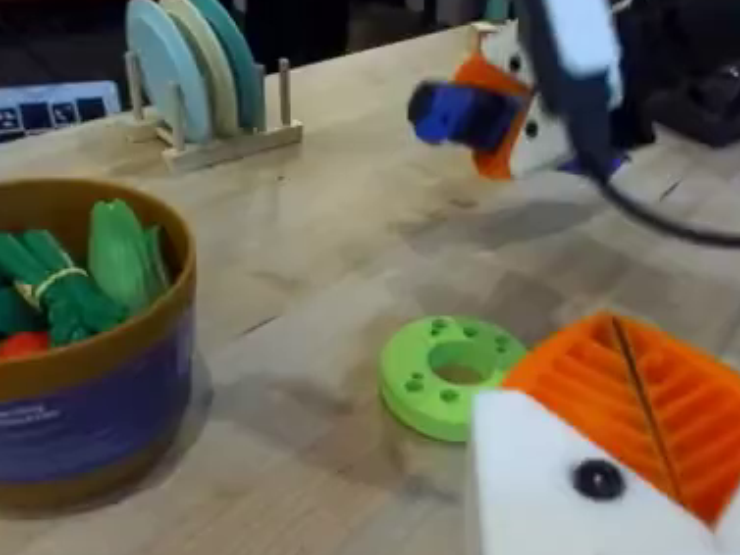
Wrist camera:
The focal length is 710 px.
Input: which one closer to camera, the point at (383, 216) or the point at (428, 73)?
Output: point at (383, 216)
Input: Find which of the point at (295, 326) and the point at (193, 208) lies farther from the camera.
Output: point at (193, 208)
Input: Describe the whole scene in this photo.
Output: A light wooden tabletop holds a brown pot with a purple band, filled with green and red produce-like items, and a bright green ring with holes in it. Behind them, a few plates stand upright in a rack. Orange and white gripper parts show at the lower right, and a similar orange and white device is blurred in the background.
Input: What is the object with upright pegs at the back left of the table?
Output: It is a plate rack.
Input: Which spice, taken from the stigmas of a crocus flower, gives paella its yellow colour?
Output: Saffron
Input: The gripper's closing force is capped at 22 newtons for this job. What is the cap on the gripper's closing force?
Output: The closing force is capped at 22 newtons.
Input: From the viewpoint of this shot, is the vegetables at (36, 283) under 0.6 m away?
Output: Yes
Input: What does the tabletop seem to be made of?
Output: Light-coloured wood
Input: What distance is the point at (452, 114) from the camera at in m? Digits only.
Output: 0.448
